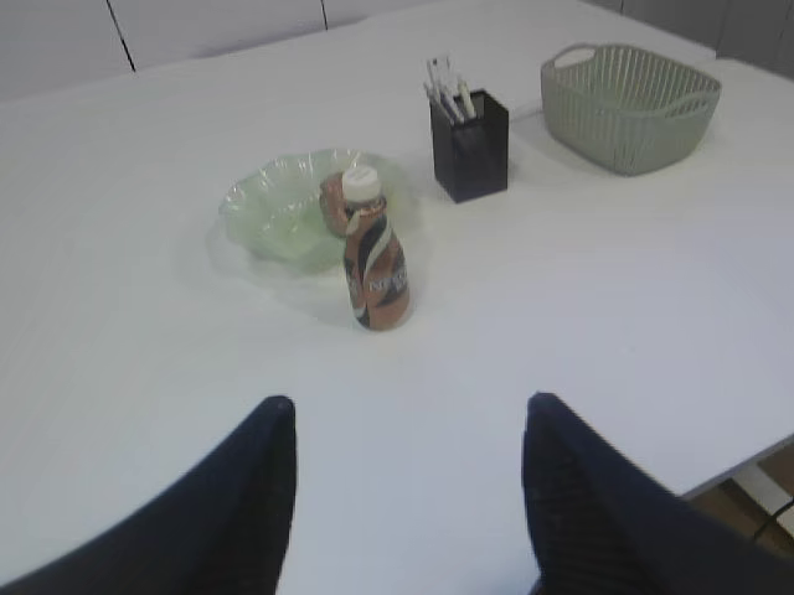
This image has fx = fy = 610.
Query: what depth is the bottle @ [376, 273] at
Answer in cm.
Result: 54.4 cm
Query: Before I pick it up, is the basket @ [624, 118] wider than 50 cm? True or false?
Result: false
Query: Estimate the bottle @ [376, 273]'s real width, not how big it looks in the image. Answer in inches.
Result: 1.9 in
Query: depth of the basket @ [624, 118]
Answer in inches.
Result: 27.9 in
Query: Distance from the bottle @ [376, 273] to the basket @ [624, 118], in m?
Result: 0.371 m
